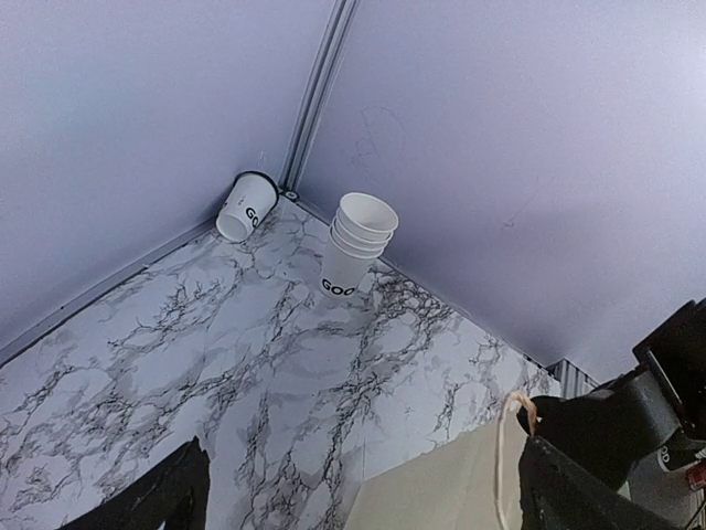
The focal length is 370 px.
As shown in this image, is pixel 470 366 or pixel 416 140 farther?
pixel 416 140

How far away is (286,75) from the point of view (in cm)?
59.2

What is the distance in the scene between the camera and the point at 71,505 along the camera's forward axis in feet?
0.853

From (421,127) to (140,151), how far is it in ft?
1.544

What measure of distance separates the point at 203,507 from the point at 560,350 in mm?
789

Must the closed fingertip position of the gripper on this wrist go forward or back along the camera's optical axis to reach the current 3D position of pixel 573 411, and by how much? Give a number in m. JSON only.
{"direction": "forward", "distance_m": 0.063}

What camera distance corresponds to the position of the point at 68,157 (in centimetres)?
32.5

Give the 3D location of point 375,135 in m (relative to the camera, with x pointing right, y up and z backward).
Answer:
(0.030, 0.264, -0.686)

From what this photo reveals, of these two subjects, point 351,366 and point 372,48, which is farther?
point 372,48

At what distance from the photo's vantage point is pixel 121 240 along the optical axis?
1.571ft

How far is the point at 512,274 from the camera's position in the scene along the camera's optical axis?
68.6cm

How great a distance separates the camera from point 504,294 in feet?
2.337

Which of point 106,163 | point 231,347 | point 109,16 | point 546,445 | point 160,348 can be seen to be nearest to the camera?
point 546,445

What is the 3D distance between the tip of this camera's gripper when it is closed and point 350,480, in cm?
37.1

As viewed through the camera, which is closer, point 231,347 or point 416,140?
point 231,347

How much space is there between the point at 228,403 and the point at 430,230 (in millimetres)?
495

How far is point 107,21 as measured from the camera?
26.5cm

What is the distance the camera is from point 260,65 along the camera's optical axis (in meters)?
0.520

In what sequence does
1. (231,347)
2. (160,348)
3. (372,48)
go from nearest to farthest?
(160,348)
(231,347)
(372,48)

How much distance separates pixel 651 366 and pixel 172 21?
0.562m

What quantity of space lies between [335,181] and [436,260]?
0.269 metres

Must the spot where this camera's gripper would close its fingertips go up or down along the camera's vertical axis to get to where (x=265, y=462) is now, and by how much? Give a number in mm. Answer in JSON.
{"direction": "down", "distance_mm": 169}

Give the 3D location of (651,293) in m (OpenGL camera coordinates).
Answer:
(0.550, -0.039, -0.555)

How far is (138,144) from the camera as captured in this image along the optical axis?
1.348ft

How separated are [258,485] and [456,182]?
57.8 centimetres

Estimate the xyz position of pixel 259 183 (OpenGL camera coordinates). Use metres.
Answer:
(-0.178, 0.157, -0.634)

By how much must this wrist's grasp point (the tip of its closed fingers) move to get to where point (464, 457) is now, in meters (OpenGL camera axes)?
(0.080, -0.090, -0.164)
